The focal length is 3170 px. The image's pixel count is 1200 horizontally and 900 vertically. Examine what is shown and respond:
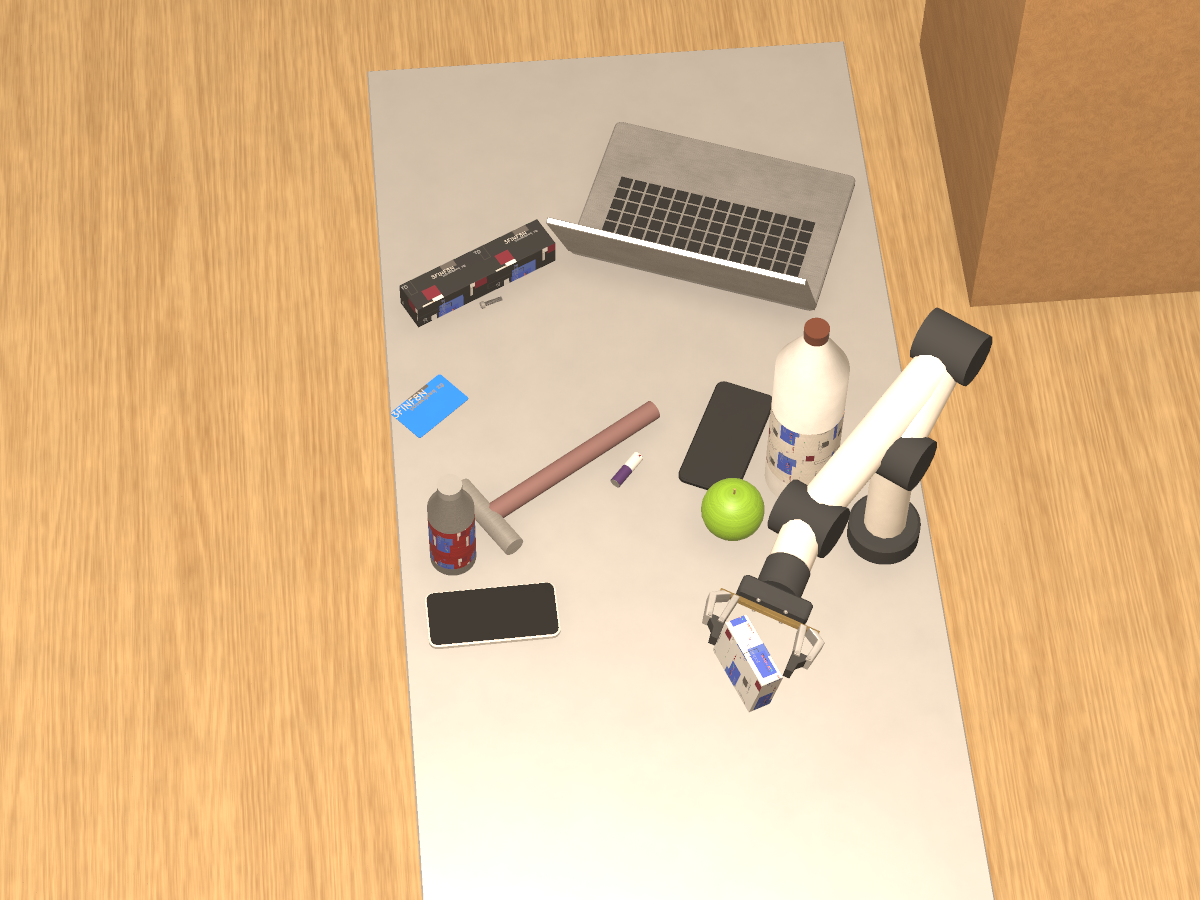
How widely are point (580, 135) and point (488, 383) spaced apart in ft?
1.374

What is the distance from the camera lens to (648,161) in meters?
4.184

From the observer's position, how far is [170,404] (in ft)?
16.265

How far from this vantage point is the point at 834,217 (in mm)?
4135

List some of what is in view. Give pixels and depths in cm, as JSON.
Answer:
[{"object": "card", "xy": [429, 406], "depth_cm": 397.7}, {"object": "phone", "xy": [726, 435], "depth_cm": 394.9}]

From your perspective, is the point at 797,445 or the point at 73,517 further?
the point at 73,517

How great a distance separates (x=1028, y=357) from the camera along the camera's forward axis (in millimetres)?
5025

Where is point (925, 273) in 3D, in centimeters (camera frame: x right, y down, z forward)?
(52.5, -28.5, 511.5)

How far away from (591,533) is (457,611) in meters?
0.199

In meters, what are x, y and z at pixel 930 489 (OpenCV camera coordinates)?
(0.509, 0.061, 4.885)

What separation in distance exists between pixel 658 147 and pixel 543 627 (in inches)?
29.46

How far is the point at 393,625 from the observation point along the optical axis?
15.554 ft

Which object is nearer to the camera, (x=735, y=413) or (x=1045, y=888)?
(x=735, y=413)

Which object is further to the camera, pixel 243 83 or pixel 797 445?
pixel 243 83

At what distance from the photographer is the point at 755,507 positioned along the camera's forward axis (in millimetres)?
3828

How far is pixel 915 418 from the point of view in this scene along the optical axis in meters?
3.691

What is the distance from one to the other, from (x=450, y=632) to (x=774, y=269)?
0.675 m

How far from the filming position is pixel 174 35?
17.640ft
